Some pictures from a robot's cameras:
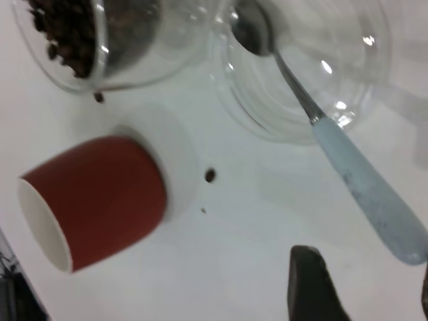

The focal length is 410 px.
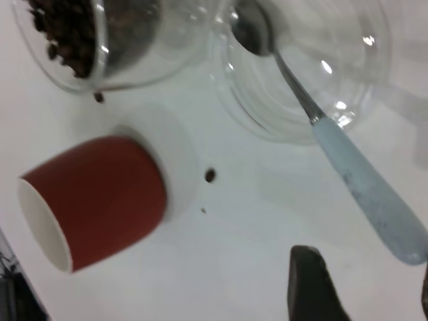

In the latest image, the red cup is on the left.
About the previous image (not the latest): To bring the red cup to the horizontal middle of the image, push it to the right.
